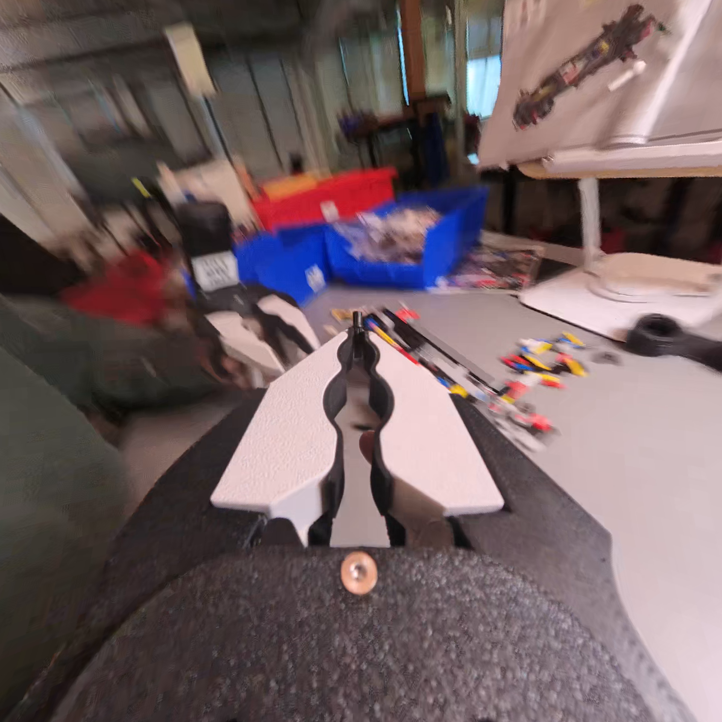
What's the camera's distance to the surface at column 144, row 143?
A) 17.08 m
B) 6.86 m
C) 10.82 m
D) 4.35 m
D

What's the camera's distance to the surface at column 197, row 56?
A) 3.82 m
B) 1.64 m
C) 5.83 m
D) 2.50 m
D

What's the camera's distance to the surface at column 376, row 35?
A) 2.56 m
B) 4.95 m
B

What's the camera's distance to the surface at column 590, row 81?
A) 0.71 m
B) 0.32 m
B

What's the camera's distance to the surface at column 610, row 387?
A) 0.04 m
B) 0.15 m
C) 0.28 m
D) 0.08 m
C

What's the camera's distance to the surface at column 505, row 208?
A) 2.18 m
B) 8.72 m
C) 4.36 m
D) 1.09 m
A

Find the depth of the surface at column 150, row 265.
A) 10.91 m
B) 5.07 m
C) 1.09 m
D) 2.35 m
C

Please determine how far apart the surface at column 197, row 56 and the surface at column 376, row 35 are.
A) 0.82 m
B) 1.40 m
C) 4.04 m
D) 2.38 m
C

